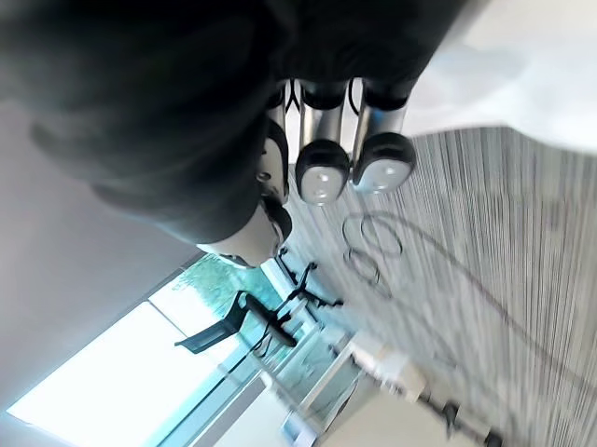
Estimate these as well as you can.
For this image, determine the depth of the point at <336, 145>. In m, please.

Its depth is about 0.102 metres.

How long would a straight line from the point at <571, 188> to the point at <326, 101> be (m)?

Close to 0.765 metres.

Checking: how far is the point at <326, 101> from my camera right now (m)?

The depth is 0.099 metres.

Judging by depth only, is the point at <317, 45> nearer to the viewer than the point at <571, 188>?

Yep

